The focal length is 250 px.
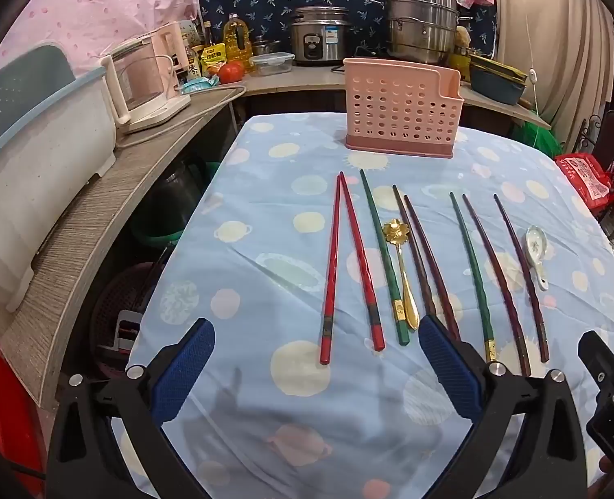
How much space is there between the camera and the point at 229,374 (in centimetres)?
17.8

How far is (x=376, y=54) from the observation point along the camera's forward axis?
0.918 meters

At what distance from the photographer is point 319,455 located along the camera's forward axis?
0.133 metres

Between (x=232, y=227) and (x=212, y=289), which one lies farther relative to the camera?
(x=232, y=227)

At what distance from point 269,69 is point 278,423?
0.938 metres

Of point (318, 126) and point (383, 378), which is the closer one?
point (383, 378)

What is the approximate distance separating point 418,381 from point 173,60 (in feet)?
2.747

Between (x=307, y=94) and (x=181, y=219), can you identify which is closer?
(x=181, y=219)

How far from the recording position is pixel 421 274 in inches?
8.64

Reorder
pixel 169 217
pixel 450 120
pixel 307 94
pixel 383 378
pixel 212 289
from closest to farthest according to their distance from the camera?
1. pixel 383 378
2. pixel 212 289
3. pixel 450 120
4. pixel 169 217
5. pixel 307 94

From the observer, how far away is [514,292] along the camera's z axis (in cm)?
19.1

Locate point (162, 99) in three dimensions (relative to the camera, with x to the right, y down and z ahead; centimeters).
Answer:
(-34.5, -35.1, 43.9)

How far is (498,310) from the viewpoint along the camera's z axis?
0.184 m

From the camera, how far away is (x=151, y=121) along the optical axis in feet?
1.333

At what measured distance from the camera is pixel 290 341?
0.637 ft

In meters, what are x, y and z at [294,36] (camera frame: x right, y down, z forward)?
(-0.055, -0.813, 0.697)

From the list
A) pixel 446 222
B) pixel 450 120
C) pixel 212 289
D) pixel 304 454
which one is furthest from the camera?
pixel 450 120

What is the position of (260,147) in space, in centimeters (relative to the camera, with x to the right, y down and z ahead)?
(-8.4, -17.9, 41.2)

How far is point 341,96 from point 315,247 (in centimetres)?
61.5

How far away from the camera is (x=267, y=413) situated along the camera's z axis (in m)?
0.156

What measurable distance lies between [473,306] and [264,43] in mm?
1189

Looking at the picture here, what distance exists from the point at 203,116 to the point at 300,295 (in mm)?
401

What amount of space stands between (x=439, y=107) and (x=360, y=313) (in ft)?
1.048
